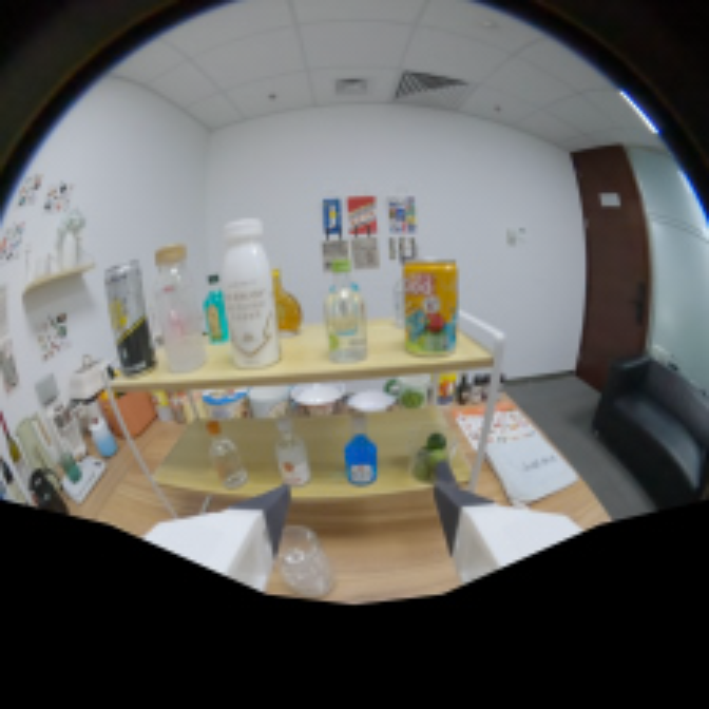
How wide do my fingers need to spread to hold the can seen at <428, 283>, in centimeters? 4.9 centimeters.
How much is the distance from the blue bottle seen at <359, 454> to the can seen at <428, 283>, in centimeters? 20.4 centimeters.
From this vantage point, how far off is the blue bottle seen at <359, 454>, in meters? 0.311 meters.
